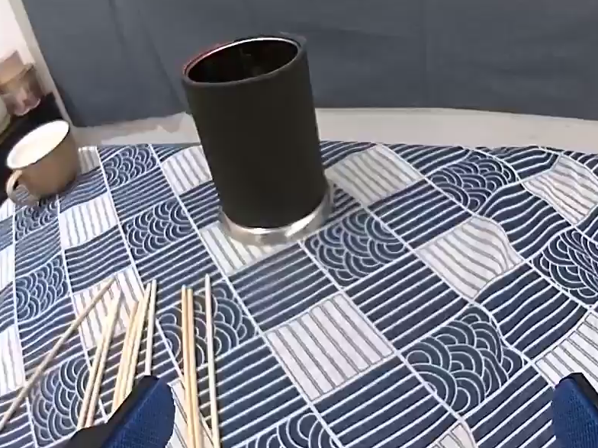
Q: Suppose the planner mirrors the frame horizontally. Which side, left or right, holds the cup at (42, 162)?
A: Right
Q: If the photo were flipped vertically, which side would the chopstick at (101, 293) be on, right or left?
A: Left
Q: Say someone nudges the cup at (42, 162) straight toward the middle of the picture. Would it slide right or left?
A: Right
